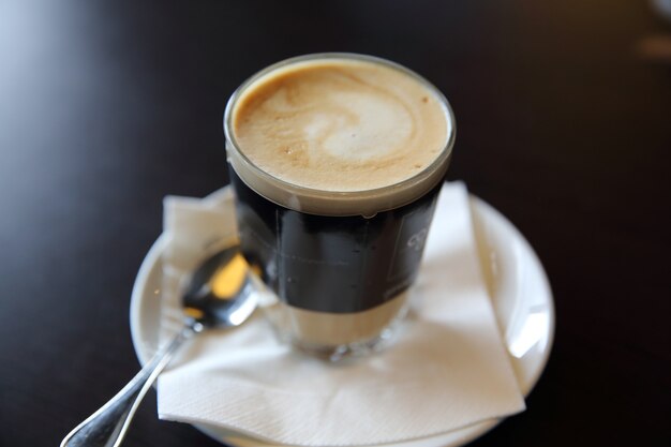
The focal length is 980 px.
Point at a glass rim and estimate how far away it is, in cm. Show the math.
Position in the image: (328, 192)
Endpoints: (223, 123), (455, 138)
Apparent span = sqrt((455 - 223)^2 + (138 - 123)^2) = 232 px
Real span: about 7.8 cm
Distance from the camera = focal length * real span / apparent span = 980 * 7.8 / 232 = 32.9 cm
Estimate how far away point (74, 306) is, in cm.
38.8
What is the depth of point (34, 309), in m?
0.385
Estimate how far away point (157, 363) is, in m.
0.355
